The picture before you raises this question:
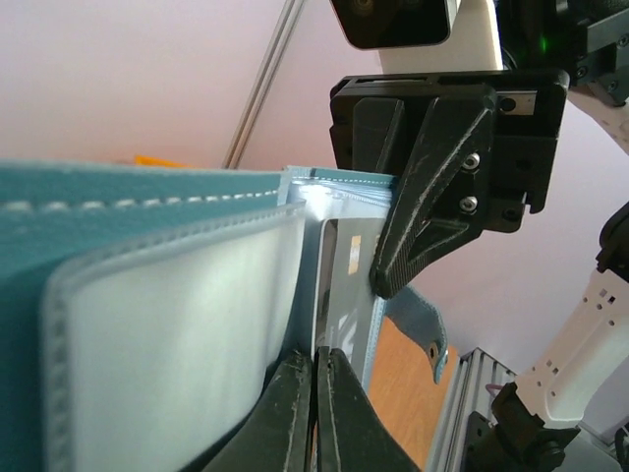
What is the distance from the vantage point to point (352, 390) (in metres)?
0.070

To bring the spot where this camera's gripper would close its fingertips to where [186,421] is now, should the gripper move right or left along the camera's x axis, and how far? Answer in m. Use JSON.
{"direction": "left", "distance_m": 0.021}

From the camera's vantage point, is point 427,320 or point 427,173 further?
point 427,320

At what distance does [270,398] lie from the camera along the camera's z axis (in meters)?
0.068

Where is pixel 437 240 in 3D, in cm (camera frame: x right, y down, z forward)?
(5.2, 0.3, 15.7)

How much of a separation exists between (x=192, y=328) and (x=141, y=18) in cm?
67.2

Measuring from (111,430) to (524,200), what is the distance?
0.174 m

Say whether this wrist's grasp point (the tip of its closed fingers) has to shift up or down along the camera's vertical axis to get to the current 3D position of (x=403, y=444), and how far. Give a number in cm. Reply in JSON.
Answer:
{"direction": "down", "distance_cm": 25.2}

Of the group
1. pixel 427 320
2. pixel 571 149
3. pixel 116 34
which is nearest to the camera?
pixel 427 320

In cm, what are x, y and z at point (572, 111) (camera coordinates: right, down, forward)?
(44.5, -20.7, 65.0)

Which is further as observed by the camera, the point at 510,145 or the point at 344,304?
the point at 510,145

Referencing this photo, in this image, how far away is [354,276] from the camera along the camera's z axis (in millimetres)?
116

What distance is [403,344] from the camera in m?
0.712

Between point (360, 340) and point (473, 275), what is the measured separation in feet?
2.390

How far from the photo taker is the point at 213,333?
0.220ft

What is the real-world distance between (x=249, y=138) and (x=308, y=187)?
0.908m

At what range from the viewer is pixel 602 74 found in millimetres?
208

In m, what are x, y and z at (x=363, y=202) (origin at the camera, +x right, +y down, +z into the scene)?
(0.016, -0.009, 0.117)

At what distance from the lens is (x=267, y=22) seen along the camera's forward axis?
81.1 centimetres

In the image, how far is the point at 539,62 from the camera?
0.216 metres

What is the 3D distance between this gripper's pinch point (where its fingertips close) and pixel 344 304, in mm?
23

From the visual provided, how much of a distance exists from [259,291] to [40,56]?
60.5cm

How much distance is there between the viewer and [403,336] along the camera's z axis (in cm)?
73.3

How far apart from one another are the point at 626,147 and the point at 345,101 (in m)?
0.248

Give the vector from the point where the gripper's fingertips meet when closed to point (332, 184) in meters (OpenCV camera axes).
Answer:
(0.005, -0.047, 0.005)

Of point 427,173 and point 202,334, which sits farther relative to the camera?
point 427,173

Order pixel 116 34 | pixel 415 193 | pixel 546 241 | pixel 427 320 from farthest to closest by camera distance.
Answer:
pixel 546 241
pixel 116 34
pixel 427 320
pixel 415 193
